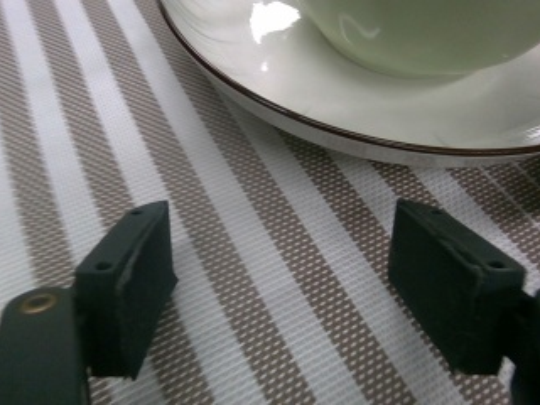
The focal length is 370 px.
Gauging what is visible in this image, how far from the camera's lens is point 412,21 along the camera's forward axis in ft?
0.343

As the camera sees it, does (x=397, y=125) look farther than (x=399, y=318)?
Yes

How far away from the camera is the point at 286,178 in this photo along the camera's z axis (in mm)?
128

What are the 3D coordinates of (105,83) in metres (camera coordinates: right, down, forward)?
(-0.067, -0.048, 0.144)

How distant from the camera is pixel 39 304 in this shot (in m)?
0.061

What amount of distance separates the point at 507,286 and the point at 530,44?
0.087 metres

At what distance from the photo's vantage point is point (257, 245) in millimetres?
115

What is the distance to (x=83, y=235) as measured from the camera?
0.111 metres

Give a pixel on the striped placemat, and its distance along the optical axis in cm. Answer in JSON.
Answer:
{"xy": [226, 253], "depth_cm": 11.2}

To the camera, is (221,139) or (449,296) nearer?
(449,296)

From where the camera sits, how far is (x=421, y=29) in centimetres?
10.7

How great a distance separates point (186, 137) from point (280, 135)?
0.035m

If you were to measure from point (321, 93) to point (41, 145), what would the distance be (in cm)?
10.8

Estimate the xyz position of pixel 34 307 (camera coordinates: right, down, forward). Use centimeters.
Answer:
(-4.1, 1.8, 6.0)

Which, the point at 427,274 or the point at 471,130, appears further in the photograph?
the point at 471,130

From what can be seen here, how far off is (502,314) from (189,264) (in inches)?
3.07

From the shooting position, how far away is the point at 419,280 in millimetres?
84

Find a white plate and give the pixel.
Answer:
[360, 127]

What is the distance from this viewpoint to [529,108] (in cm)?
14.3
